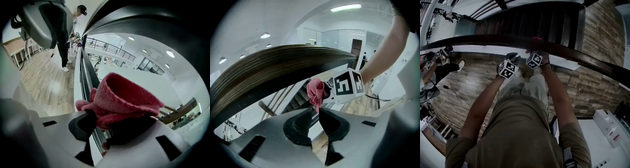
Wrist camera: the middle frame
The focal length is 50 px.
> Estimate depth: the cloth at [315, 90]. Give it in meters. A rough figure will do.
0.2
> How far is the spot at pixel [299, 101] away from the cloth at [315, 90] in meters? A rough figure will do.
1.7
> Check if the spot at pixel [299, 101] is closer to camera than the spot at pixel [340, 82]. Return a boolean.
false
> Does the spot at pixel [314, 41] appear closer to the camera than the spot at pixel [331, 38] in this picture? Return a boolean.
false
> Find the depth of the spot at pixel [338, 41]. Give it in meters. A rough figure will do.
2.1
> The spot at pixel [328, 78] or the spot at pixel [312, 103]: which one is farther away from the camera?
spot at pixel [328, 78]
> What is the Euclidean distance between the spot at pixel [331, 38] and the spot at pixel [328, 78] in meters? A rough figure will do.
2.5
